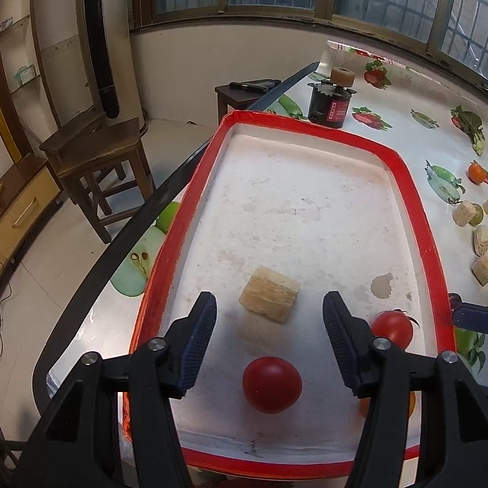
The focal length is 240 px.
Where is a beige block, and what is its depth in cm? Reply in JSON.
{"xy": [269, 297], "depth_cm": 13.7}
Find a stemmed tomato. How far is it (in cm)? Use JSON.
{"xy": [393, 329], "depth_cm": 13.0}
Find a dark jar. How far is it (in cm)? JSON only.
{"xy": [330, 103], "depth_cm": 29.5}
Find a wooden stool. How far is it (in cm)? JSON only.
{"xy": [96, 154], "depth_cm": 72.2}
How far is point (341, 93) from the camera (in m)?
0.29
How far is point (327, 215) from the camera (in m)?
0.21
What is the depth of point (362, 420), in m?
0.12
